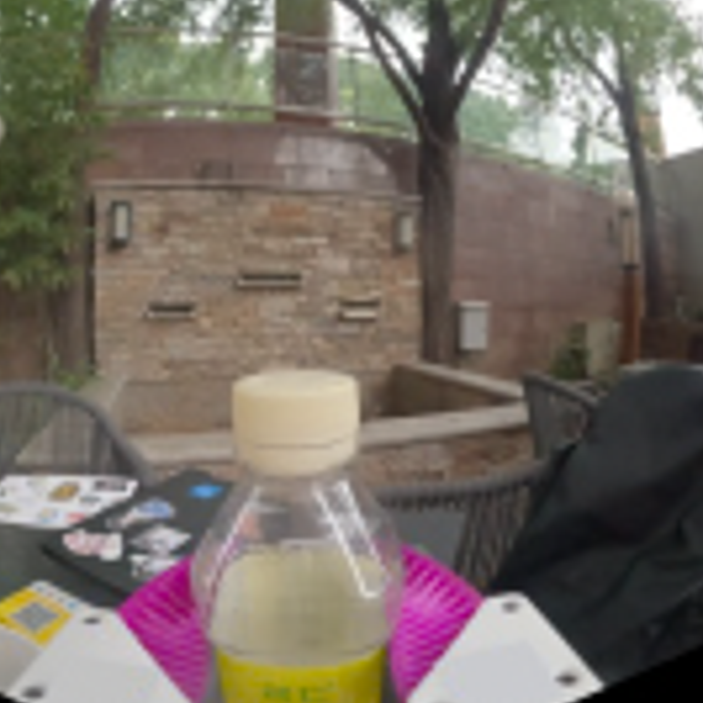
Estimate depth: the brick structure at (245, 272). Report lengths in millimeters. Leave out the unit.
3244
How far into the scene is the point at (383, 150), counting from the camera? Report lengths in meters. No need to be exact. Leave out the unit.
3.58
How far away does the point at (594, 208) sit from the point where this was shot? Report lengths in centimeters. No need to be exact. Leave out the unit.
460
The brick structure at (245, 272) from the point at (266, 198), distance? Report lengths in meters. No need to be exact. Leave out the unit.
0.58
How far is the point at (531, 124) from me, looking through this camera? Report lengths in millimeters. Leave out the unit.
4099
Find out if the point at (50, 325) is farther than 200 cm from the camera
yep
